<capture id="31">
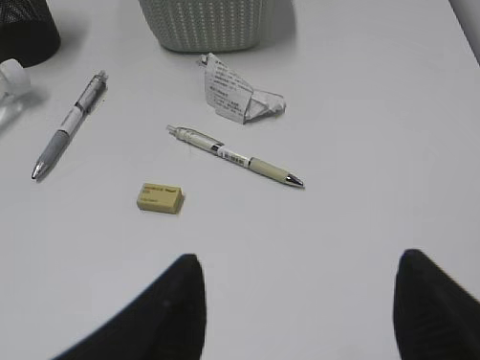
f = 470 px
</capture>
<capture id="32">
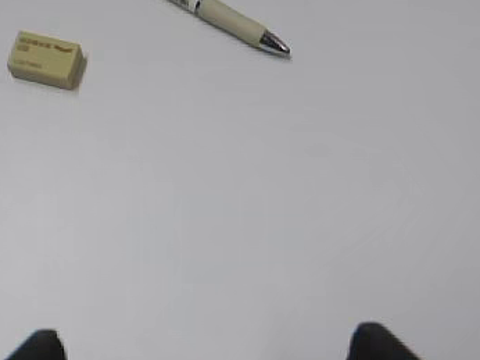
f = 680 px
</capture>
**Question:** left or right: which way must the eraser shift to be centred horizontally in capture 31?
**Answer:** right

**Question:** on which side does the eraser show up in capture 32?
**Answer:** left

